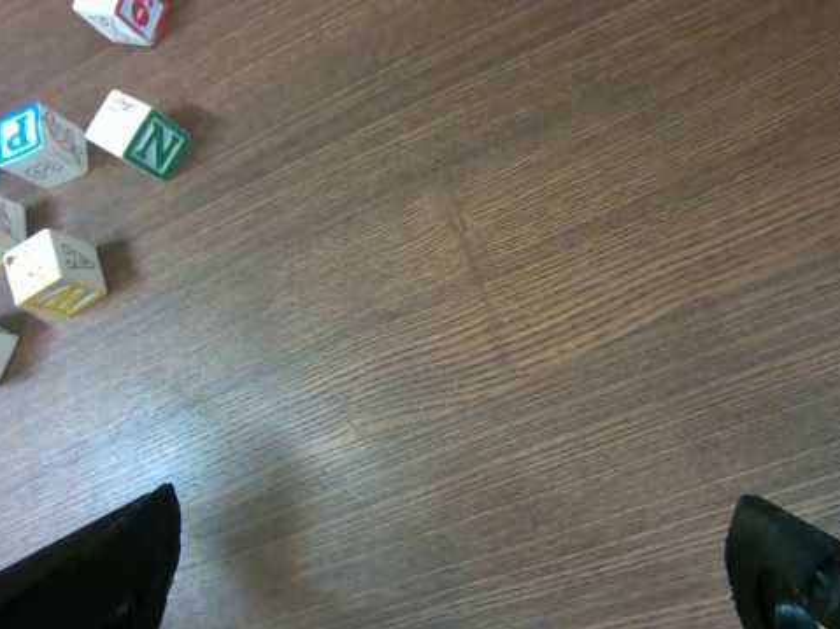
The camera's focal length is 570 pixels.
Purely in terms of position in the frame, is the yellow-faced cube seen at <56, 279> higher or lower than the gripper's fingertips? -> higher
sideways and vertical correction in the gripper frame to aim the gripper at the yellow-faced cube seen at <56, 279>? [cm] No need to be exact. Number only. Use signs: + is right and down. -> -20, 3
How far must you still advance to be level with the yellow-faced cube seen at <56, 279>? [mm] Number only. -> 185
